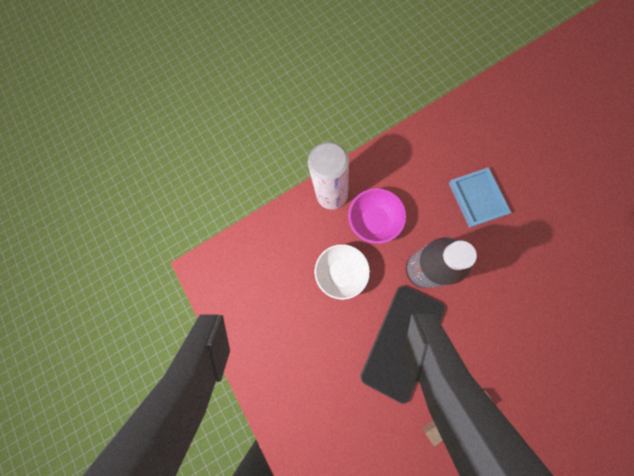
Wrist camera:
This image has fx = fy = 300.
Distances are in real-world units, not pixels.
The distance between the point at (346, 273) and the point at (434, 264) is 157 mm.
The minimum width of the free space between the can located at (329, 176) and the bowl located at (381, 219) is 14 mm.
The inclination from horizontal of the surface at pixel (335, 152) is 0 degrees.
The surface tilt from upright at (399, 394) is 90 degrees.
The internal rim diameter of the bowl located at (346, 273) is 78 mm.
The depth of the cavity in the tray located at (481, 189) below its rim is 8 mm.
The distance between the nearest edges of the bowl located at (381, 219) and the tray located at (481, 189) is 96 mm.
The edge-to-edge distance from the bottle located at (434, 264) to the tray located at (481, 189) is 71 mm.
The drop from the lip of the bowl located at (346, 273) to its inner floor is 31 mm.
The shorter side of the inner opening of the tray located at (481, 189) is 54 mm.
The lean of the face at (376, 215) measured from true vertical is 90 degrees.
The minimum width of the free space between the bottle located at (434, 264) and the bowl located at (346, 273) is 60 mm.
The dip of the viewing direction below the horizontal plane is 77 degrees.
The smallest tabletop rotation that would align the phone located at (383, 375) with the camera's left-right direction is 64 degrees.
